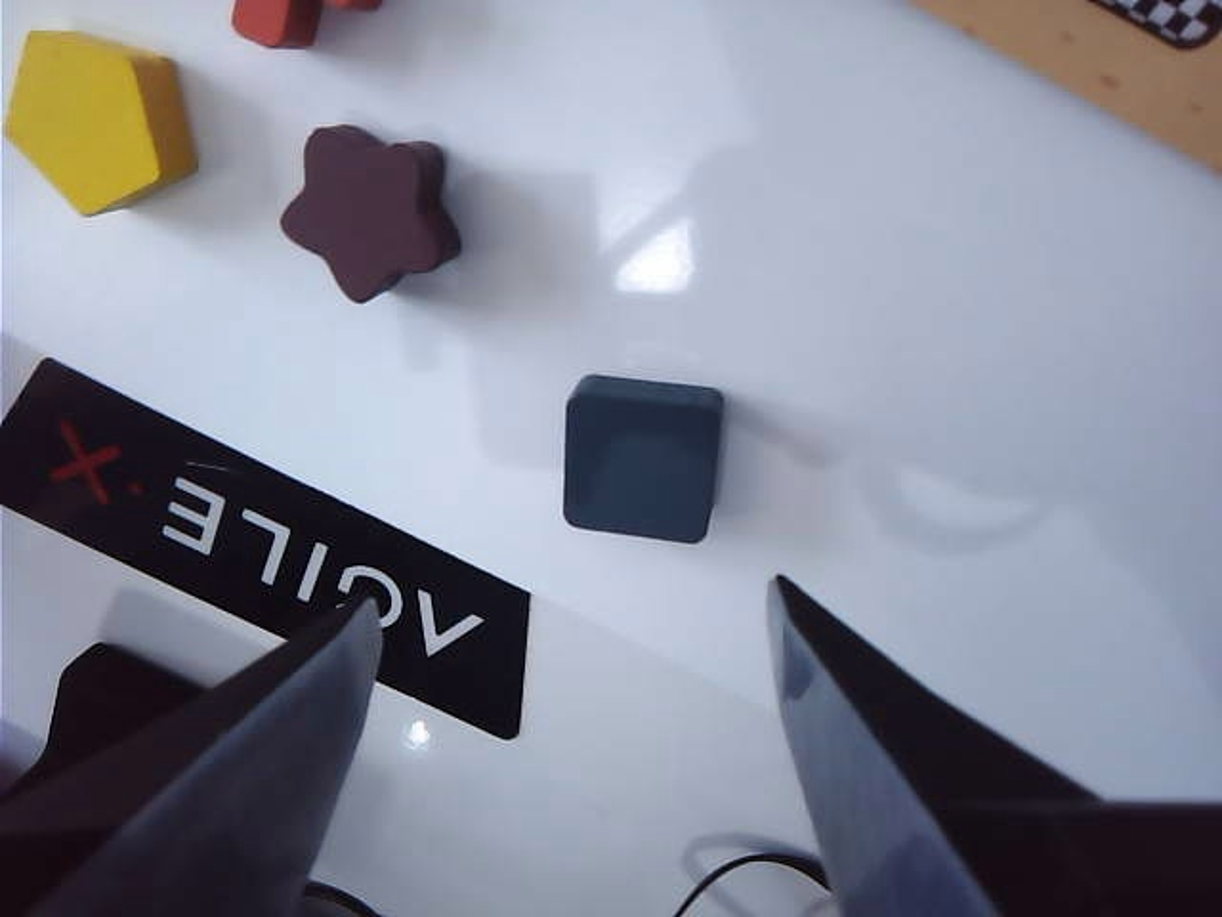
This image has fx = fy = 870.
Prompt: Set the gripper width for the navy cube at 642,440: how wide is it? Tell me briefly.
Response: Close to 3.0 centimetres.

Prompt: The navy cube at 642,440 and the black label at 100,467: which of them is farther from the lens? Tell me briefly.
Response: The black label, I'd say.

